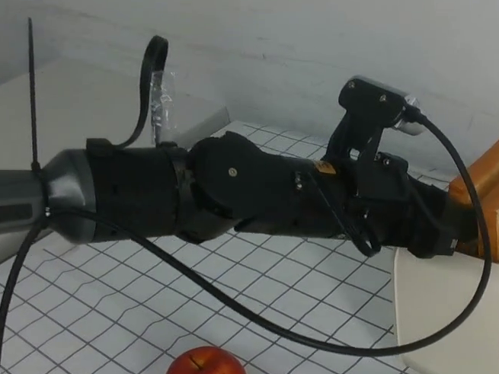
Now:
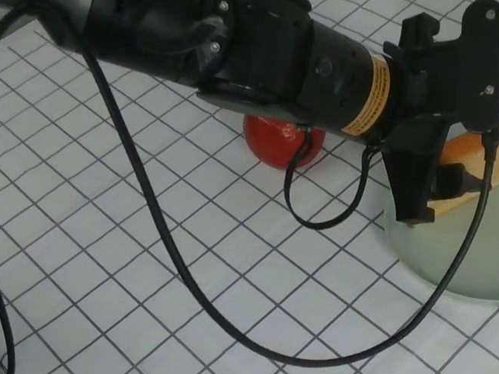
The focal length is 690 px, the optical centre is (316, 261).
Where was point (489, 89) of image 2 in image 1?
moved
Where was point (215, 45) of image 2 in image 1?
moved
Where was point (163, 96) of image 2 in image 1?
[89, 359]
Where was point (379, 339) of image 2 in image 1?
out of view
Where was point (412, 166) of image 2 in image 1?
moved
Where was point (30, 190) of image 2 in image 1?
out of view
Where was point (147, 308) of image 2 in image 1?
out of view
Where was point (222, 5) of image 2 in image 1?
moved
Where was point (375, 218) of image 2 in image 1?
out of view
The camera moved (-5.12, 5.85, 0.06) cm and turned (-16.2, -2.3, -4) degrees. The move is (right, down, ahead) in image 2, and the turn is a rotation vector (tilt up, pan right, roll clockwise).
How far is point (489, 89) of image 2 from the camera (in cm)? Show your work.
In image 1: it moved, so can't triangulate
Depth by eye ≈ 43.9 cm
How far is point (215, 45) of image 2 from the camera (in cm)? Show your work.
In image 1: it moved, so can't triangulate
Depth by eye ≈ 36.3 cm
